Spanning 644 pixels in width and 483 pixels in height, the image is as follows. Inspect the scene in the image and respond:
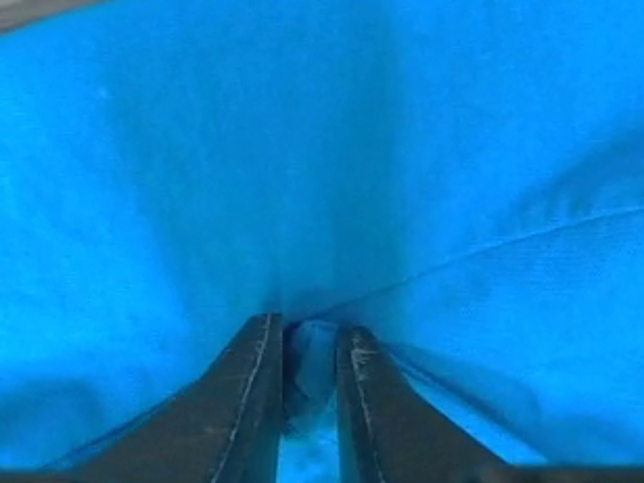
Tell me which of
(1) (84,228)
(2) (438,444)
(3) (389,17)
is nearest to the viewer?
(2) (438,444)

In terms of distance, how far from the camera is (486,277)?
0.486 ft

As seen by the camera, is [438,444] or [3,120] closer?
[438,444]

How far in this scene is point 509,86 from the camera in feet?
0.442

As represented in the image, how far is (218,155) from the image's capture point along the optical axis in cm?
14.5

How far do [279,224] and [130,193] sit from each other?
0.028 meters

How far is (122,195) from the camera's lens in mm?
149

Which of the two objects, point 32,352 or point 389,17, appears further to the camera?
point 32,352

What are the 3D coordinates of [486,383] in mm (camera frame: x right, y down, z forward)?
(31, 27, 157)

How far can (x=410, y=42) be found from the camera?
134 mm

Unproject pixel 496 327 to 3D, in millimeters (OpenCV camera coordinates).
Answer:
(32, 16, 151)

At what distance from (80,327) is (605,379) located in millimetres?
101

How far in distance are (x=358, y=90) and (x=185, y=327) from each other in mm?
57

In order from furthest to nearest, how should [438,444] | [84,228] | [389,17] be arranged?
[84,228]
[389,17]
[438,444]

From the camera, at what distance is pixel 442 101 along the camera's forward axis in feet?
0.450

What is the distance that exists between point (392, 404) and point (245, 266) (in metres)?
0.058

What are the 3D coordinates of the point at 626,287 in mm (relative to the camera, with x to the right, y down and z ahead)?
(54, 8, 144)

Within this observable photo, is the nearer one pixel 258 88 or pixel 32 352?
pixel 258 88

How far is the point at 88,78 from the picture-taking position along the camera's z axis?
14.1 cm

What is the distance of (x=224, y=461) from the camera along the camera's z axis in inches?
3.28

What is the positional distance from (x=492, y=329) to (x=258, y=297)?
44 millimetres

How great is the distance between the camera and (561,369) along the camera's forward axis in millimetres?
153
